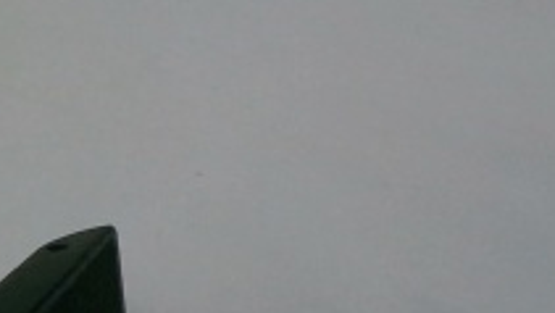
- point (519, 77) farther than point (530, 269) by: 7.9 centimeters
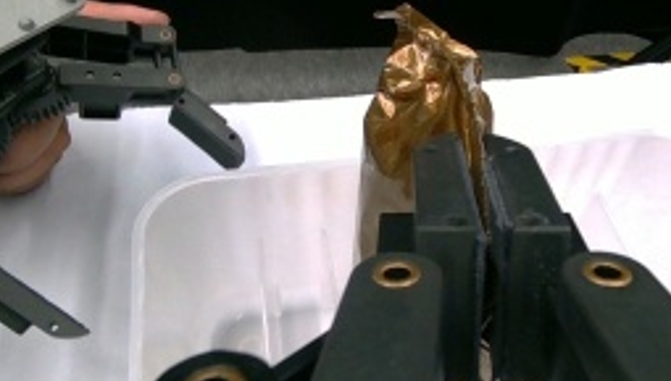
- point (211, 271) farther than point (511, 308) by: 17.3 centimeters
